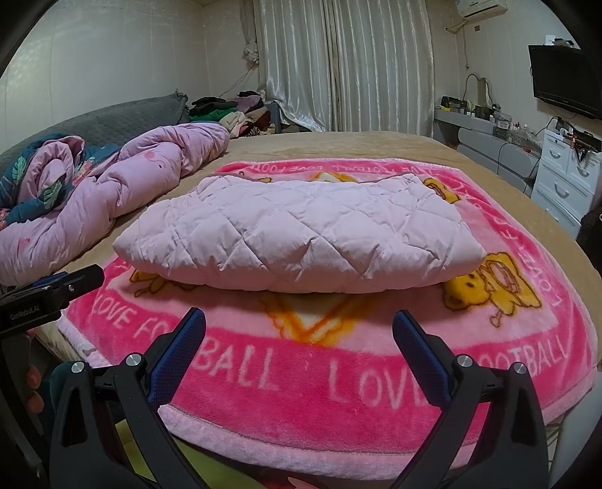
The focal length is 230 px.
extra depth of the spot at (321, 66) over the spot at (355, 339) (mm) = 1838
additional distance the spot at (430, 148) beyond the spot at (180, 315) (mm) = 821
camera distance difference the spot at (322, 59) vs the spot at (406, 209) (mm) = 1725
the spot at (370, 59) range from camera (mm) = 1987
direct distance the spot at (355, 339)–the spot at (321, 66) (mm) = 2901
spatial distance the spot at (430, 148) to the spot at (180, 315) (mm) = 1433
